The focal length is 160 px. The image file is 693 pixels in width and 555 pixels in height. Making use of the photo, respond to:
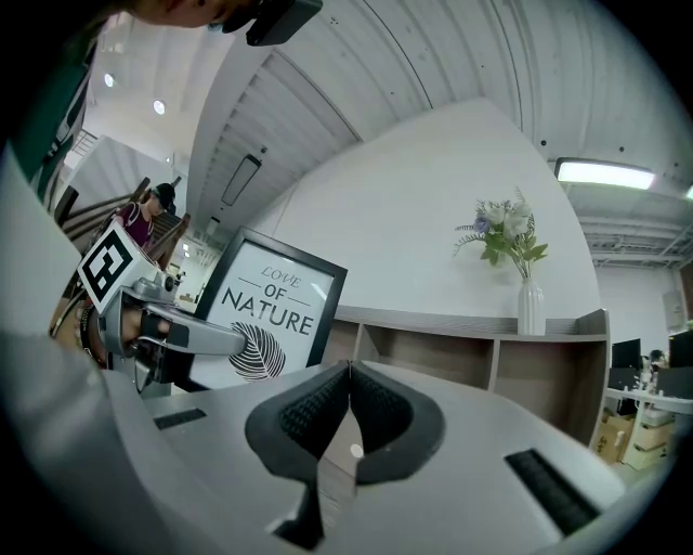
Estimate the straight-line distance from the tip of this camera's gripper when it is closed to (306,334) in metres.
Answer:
0.095

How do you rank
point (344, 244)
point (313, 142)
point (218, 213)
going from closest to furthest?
point (344, 244)
point (313, 142)
point (218, 213)

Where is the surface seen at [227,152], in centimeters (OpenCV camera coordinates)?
(-164.3, -172.5, 158.6)

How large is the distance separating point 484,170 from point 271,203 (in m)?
2.735

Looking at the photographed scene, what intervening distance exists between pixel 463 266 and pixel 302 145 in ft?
6.519

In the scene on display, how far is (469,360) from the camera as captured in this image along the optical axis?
32.7 centimetres

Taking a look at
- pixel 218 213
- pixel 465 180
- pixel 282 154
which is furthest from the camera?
pixel 218 213

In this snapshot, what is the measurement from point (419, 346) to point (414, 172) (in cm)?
77.7

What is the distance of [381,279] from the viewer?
58.8cm

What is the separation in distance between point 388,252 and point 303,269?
47.1cm

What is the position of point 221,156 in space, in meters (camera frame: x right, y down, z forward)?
(-1.813, -1.744, 1.648)

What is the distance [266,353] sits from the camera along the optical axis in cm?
16.6

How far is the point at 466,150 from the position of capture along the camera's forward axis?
54.9 centimetres

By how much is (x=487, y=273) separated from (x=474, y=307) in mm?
104

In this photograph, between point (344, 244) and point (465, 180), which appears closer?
point (465, 180)

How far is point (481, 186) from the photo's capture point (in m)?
0.460

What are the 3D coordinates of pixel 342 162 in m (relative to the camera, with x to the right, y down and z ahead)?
(-0.053, -1.047, 1.281)

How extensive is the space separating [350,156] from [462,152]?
0.984m

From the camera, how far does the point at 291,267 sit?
7.89 inches

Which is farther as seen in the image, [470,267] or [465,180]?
[465,180]

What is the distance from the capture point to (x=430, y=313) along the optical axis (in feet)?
1.429

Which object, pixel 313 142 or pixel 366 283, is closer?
pixel 366 283

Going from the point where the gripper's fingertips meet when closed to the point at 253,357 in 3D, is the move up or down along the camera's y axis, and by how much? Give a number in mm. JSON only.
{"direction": "down", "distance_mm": 35}

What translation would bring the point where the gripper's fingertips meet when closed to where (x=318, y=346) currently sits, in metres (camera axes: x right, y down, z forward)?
(-0.029, 0.030, 0.084)

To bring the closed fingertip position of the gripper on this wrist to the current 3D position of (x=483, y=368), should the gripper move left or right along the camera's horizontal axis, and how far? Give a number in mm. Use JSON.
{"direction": "right", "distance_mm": 332}

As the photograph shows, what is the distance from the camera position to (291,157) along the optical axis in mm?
1653

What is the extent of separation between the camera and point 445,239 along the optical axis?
0.491m
